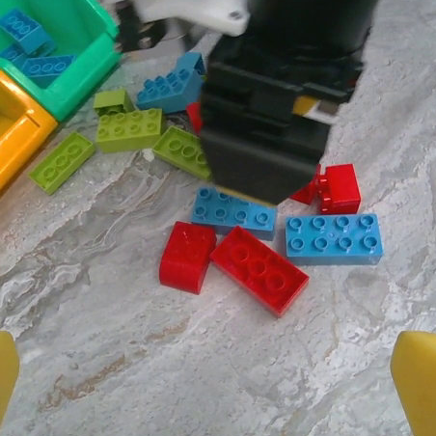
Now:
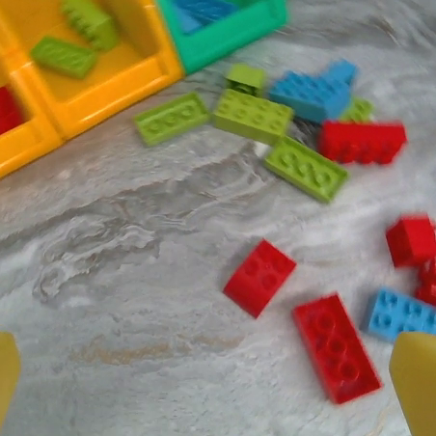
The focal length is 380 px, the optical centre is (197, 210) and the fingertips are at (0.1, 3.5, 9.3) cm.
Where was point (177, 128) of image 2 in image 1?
[70, 167]
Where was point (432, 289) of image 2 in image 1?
[326, 201]
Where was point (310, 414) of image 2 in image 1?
[271, 358]
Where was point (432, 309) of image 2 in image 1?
[332, 217]
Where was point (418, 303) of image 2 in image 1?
[319, 217]
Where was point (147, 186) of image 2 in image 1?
[61, 228]
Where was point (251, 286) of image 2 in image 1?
[180, 266]
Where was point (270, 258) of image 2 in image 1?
[188, 234]
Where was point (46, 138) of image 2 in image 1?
out of view
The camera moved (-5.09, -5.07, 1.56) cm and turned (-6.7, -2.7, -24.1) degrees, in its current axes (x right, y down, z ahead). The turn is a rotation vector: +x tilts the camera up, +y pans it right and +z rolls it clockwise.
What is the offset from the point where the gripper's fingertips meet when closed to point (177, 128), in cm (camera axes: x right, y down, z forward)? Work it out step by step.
Match in image 1: (70, 167)
Lens distortion: small
With the camera's turn undone = (70, 167) rotated by (6.7, 2.7, 24.1) degrees = (124, 78)
Parallax in x = 124 - 177 = -53 px
Pixels from centre = 124 - 197 = -73 px
Depth = (focal length * move right - pixels from centre * move ahead) / parallax = (380 * (-5.09) - (-73) * 1.56) / (-53) = (-1934.2 - (-113.88)) / (-53) = -1820.32 / (-53) = 34.3 cm
Right of the camera = (x - centre x) * depth / focal length = (177 - 197) * 34.3 / 380 = -1.8 cm
Down from the camera = (y - centre y) * depth / focal length = (128 - 210) * 34.3 / 380 = -7.4 cm
Offset = (right, down, depth) - fingertips = (-1.8, -7.4, 34.3) - (0.1, 3.5, 9.3) = (-1.9, -10.9, 25.0) cm
Is that point where the fingertips would close? no
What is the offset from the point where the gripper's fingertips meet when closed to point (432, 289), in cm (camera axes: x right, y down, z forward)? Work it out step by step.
Match in image 1: (326, 201)
Lens distortion: small
With the camera's turn undone = (326, 201) rotated by (6.7, 2.7, 24.1) degrees = (348, 216)
Parallax in x = 348 - 432 = -84 px
Pixels from centre = 348 - 197 = 151 px
Depth = (focal length * move right - pixels from centre * move ahead) / parallax = (380 * (-5.09) - 151 * 1.56) / (-84) = (-1934.2 - 235.56) / (-84) = -2169.76 / (-84) = 25.8 cm
Right of the camera: about 16.2 cm
Down from the camera: about 5.4 cm
Offset = (right, down, depth) - fingertips = (16.2, 5.4, 25.8) - (0.1, 3.5, 9.3) = (16.1, 1.9, 16.5) cm
Is that point where the fingertips would close? no
